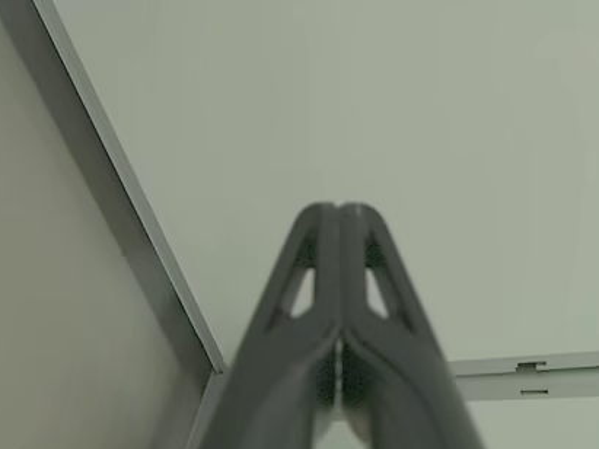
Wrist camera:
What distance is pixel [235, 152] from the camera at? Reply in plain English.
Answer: Looking through the camera, pixel [235, 152] is about 77 cm away.
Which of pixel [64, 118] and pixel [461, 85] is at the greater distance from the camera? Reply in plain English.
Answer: Of pixel [64, 118] and pixel [461, 85], the camera is farther from pixel [64, 118].
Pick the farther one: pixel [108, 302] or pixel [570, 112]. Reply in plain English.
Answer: Ranking pixel [108, 302] and pixel [570, 112] by depth, the farther comes out as pixel [108, 302].
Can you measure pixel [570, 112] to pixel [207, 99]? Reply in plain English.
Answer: Straight-line distance, pixel [570, 112] to pixel [207, 99]: 36 cm.
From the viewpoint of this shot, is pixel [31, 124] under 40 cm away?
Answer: no
